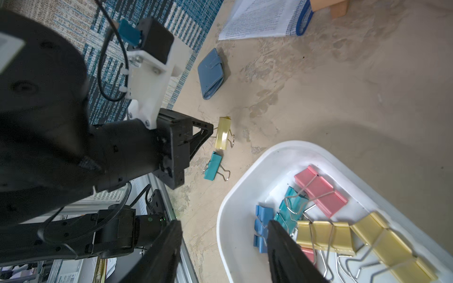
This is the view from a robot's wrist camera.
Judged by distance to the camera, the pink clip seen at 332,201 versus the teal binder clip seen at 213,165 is closer.
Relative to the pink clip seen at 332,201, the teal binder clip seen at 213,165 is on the left in the image.
